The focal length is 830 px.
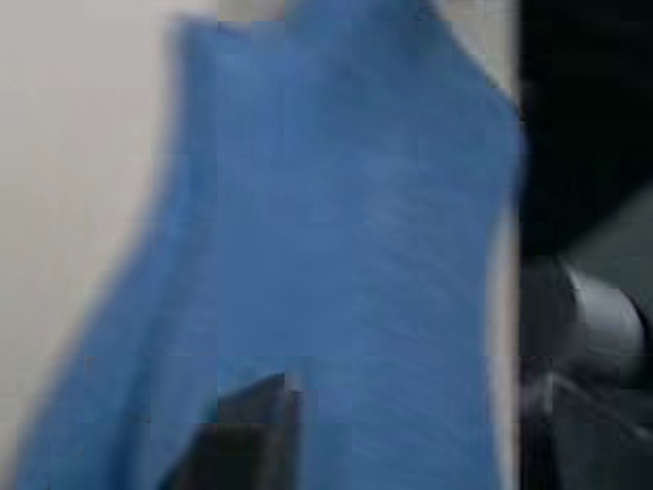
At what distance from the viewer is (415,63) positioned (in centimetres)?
22.7

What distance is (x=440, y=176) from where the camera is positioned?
8.31 inches

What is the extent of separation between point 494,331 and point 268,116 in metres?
0.073

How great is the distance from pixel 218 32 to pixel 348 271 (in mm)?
77

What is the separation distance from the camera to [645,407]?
3.21 inches

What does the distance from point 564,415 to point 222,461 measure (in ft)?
0.137

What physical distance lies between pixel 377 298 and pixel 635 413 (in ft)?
0.327

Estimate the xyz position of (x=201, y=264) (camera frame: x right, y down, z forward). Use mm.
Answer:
(-24, 4, 165)

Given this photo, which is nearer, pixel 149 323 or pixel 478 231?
pixel 149 323

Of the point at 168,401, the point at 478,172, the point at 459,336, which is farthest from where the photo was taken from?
the point at 478,172

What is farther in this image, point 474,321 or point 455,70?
point 455,70

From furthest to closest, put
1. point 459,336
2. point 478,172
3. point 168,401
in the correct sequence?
point 478,172 → point 459,336 → point 168,401

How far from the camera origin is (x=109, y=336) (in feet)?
0.540

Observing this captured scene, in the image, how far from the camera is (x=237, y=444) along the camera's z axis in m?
0.075

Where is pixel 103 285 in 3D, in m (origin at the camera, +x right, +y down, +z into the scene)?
(-0.048, 0.009, 0.182)

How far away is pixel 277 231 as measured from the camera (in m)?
0.179

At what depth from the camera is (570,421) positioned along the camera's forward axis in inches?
3.56

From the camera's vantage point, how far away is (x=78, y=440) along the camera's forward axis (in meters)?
0.141

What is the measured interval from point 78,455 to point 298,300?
53 mm

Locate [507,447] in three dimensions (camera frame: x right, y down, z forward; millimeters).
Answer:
(38, 42, 170)

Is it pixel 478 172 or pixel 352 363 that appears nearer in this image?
pixel 352 363

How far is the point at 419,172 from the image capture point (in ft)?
0.682

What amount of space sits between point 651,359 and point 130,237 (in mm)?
412
